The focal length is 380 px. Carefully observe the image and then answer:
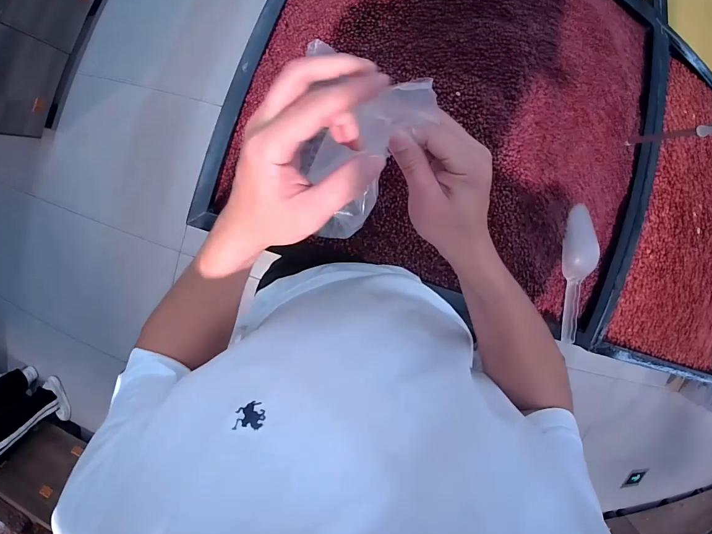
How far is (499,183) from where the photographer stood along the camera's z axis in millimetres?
529

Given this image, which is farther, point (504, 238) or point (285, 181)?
point (504, 238)

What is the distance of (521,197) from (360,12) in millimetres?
373

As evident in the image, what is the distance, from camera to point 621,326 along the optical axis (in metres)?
0.72

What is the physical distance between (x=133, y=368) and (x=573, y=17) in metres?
0.82

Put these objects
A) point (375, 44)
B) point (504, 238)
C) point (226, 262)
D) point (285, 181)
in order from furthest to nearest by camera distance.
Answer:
point (504, 238), point (375, 44), point (226, 262), point (285, 181)

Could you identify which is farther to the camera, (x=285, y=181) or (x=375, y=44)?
(x=375, y=44)

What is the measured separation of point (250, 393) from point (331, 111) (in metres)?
0.18

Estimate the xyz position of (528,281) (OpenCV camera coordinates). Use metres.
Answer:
(0.318, 0.027, 0.648)

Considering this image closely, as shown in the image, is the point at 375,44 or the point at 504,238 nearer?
the point at 375,44

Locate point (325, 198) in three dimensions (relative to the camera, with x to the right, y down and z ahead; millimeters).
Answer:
(-19, -42, 232)

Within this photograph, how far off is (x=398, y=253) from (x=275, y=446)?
1.437 ft

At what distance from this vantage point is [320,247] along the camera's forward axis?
586mm

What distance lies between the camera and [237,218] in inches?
9.86

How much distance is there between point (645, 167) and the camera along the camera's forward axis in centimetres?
62.0

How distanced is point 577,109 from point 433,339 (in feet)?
1.67

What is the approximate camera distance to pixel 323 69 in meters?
0.21

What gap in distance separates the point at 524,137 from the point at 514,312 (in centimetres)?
29.4

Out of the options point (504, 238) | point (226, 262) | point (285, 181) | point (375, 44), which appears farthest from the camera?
point (504, 238)

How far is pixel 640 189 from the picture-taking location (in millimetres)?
628

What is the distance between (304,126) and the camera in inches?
8.20

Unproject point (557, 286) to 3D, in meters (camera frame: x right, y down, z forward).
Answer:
(0.393, 0.041, 0.665)

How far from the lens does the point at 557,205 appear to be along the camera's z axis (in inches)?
22.80
